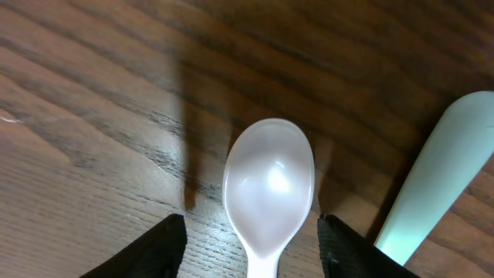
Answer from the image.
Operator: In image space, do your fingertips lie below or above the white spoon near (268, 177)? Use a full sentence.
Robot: In the photo, the fingertips are below the white spoon near (268, 177).
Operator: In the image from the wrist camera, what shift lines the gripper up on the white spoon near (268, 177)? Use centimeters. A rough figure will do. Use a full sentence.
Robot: In the plane at right angles to the fingers, the tool must move to align with the white spoon near (268, 177) by 1 cm right and 2 cm up.
